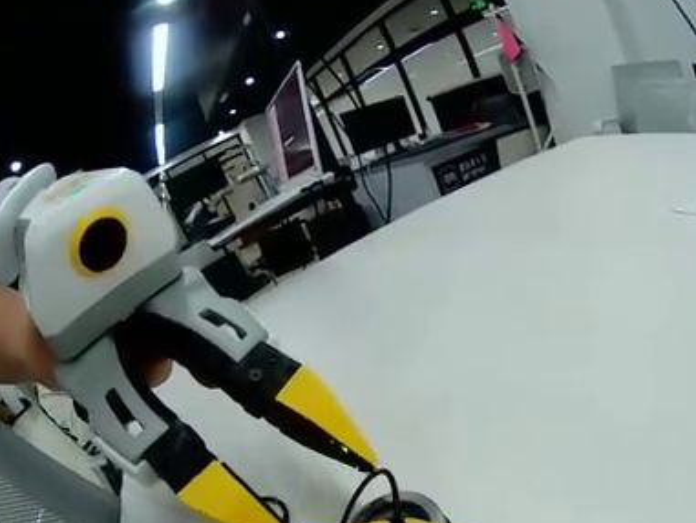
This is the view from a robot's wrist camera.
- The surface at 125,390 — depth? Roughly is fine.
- 0.13 m
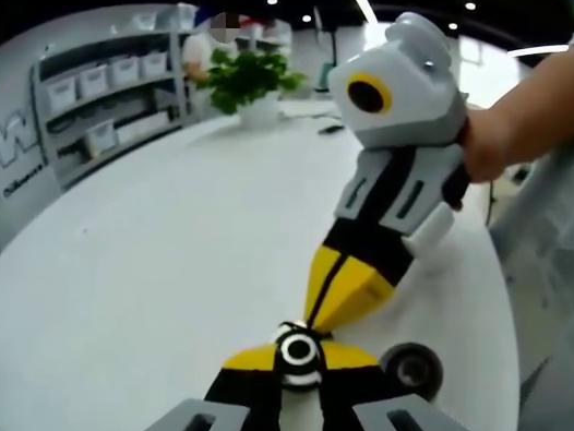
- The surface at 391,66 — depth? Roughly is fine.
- 0.09 m
